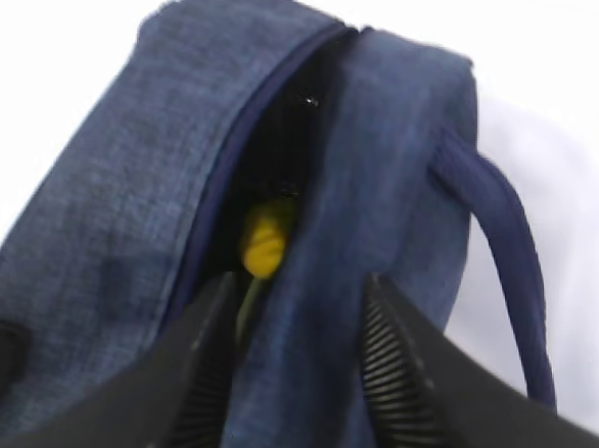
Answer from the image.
The surface at column 422, row 18 is how far from the camera, in cm?
roughly 41.5 centimetres

Which is the far one, the surface at column 378, row 403 or the surface at column 8, row 350?
the surface at column 8, row 350

From where this photo was taken, how far away is the surface at column 109, row 271, in cm?
roughly 12.6 centimetres

